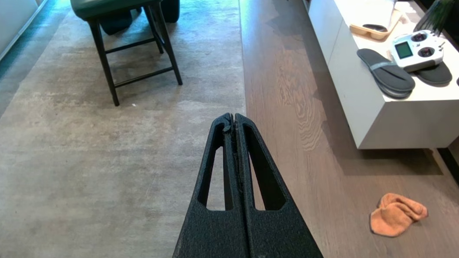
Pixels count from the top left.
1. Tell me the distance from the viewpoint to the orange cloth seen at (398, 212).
It's 1.120 metres away.
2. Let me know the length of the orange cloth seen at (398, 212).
close to 0.211 metres
